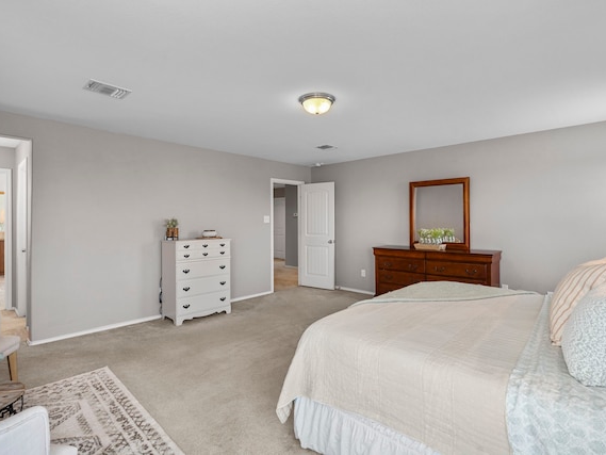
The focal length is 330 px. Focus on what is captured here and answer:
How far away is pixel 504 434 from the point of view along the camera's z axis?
1204 millimetres

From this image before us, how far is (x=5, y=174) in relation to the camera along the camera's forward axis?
479 cm

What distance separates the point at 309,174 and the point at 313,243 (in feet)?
4.65

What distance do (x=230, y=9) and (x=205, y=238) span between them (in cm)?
346

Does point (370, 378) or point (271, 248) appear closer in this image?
point (370, 378)

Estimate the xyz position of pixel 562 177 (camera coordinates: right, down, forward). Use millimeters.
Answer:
(3128, -603, 3868)

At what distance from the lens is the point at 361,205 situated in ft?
19.1

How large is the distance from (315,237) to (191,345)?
3.29 metres

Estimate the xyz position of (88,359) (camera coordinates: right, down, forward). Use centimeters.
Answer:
(-200, 124, 314)

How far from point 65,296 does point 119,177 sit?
1499 millimetres

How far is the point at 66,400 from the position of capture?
242cm

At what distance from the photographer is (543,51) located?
2160 mm

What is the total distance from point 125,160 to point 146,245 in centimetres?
111

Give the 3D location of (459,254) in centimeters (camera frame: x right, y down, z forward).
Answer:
(203, 34, 419)

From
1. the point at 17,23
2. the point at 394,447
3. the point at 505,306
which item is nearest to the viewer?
the point at 394,447

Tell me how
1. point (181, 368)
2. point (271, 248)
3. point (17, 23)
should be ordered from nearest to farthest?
1. point (17, 23)
2. point (181, 368)
3. point (271, 248)

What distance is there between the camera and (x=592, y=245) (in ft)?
12.1

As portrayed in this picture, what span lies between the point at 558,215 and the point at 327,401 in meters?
3.83

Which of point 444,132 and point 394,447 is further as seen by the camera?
point 444,132

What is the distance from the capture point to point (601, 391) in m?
1.16

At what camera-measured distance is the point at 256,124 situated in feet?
12.3

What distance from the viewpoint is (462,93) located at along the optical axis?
285 cm

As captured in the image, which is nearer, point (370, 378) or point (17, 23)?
point (370, 378)
